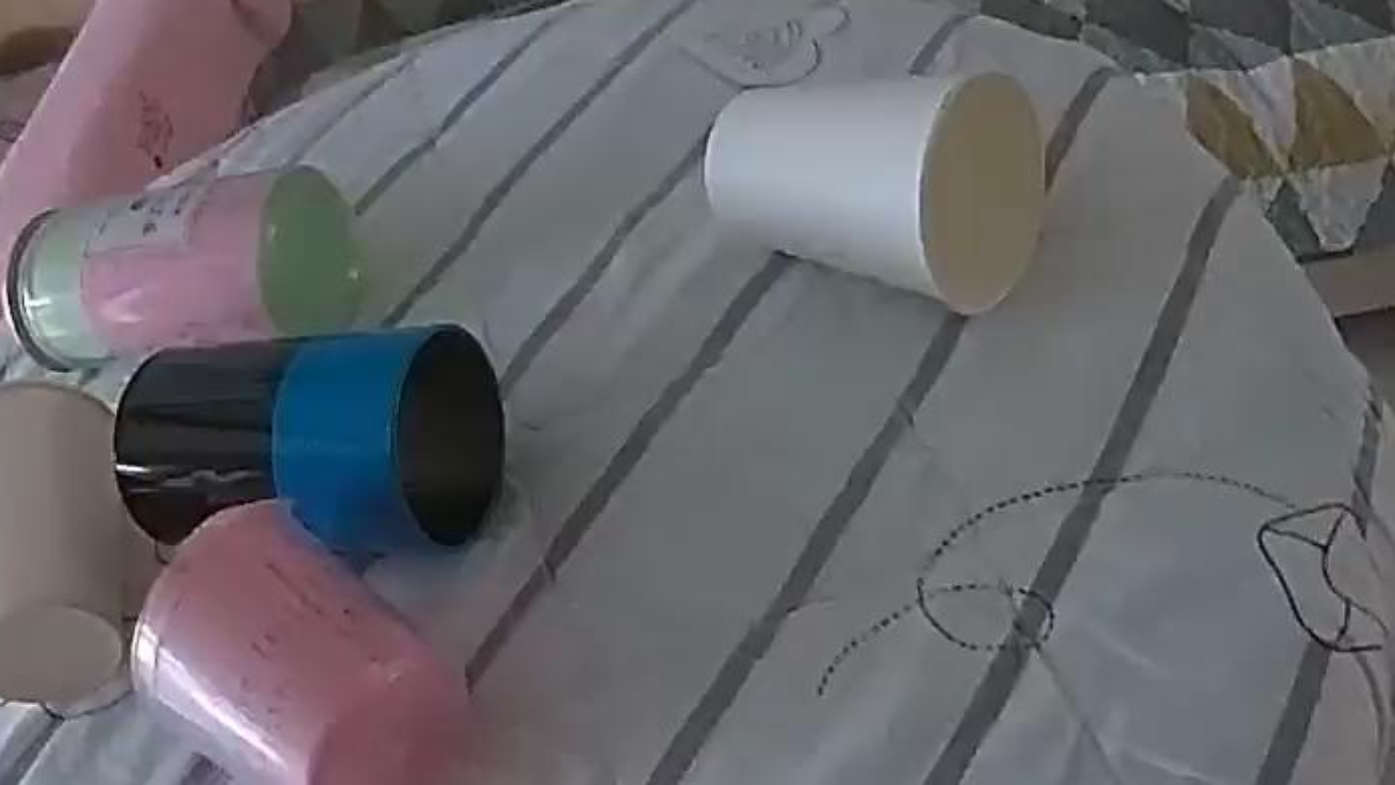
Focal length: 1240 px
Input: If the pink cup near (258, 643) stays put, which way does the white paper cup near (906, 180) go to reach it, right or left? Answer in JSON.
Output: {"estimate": "left"}
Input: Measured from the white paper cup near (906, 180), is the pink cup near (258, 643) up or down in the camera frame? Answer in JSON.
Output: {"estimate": "down"}
